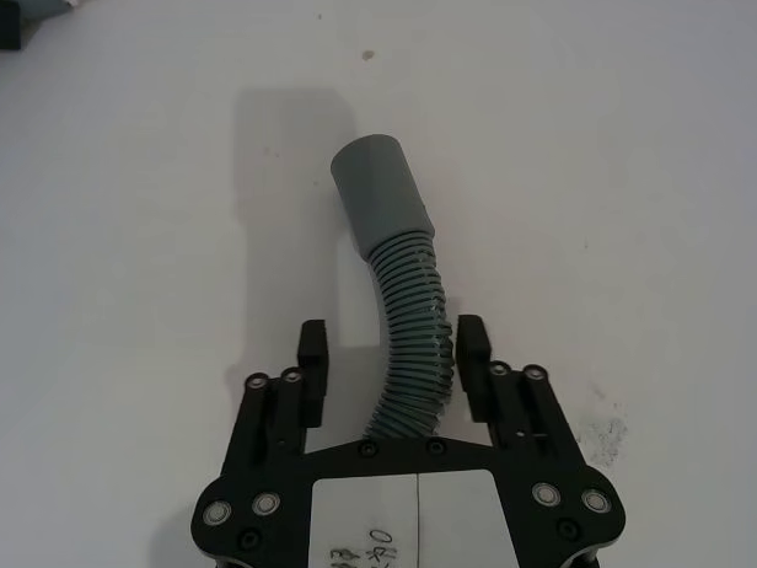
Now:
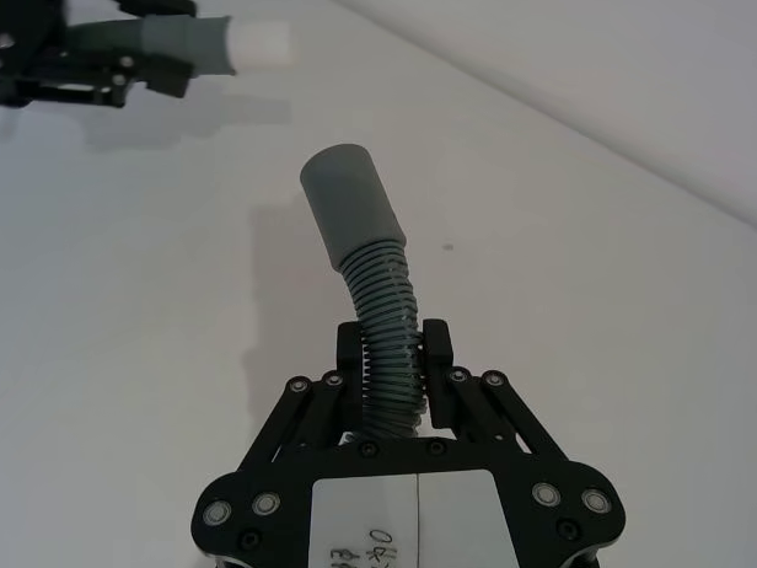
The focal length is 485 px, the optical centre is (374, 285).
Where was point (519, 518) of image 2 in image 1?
on the gripper
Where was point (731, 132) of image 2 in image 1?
out of view
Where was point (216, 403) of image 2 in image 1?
[72, 327]
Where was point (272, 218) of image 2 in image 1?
[107, 52]
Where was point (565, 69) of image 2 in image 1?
out of view
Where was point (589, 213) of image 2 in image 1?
out of view
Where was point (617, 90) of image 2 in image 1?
out of view
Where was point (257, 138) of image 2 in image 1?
out of view
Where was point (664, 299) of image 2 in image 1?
[701, 69]
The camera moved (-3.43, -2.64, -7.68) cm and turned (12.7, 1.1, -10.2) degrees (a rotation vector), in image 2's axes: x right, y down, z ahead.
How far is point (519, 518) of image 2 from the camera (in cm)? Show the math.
In image 1: it moves with the camera, so can't triangulate
Depth by eye ≈ 10.2 cm
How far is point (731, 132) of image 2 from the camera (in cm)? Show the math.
In image 1: out of view, so can't triangulate
Depth by eye ≈ 31.4 cm
